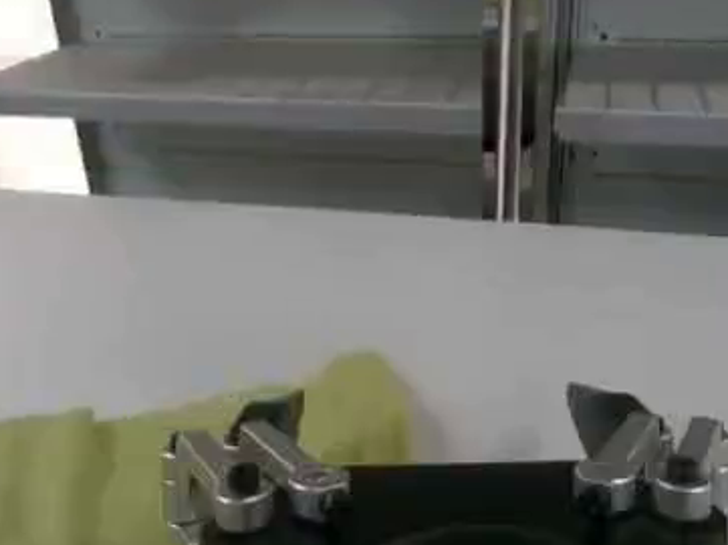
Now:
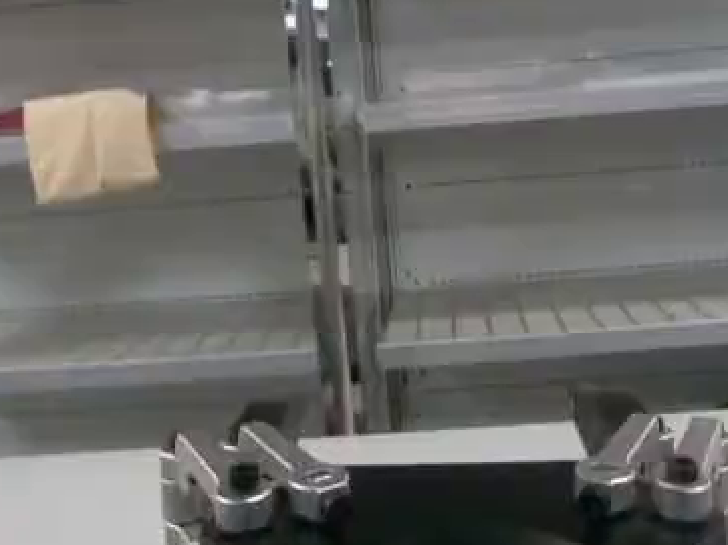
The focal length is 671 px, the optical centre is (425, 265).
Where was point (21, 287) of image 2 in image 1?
[152, 9]
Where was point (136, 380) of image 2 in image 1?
[268, 123]
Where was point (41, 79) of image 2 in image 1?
out of view
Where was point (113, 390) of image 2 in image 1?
[250, 134]
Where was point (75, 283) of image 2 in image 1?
[208, 8]
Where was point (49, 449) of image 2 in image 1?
[188, 188]
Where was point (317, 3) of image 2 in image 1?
out of view
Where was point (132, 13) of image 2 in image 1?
out of view
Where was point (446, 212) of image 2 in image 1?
out of view
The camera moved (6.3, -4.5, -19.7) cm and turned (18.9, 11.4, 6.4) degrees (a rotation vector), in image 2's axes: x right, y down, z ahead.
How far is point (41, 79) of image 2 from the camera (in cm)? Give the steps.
In image 1: out of view, so can't triangulate
Depth by eye ≈ 138.8 cm
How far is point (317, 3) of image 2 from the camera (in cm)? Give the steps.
In image 1: out of view, so can't triangulate
Depth by eye ≈ 86.6 cm
